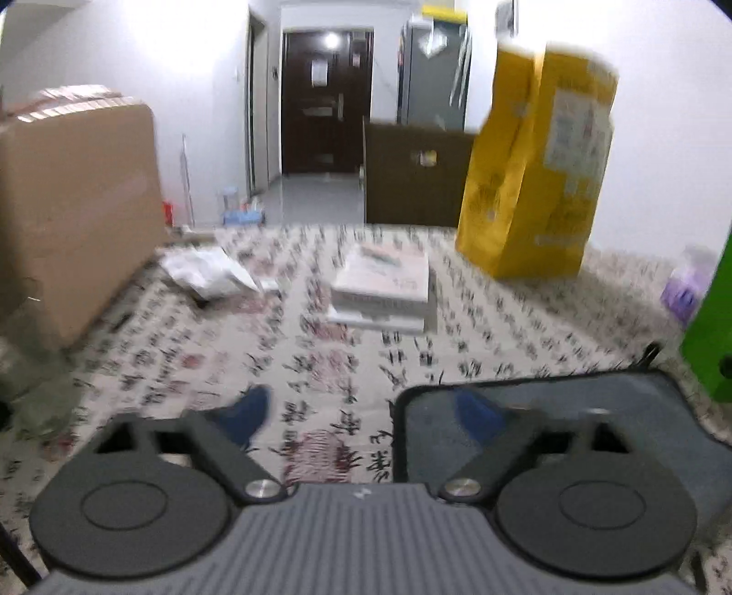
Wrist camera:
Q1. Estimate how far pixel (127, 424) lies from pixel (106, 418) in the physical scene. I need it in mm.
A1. 190

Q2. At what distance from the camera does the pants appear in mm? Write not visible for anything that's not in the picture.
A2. not visible

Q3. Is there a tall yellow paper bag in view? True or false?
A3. true

